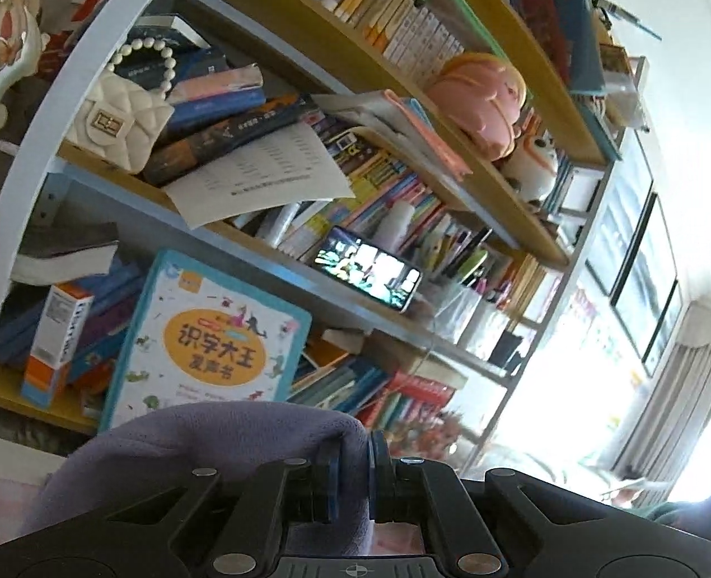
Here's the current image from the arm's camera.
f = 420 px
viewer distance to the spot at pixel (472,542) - 2.4 in
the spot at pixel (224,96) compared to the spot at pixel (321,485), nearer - the spot at pixel (321,485)
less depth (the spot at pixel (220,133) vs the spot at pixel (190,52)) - the spot at pixel (190,52)
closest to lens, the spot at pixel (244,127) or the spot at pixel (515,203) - the spot at pixel (244,127)
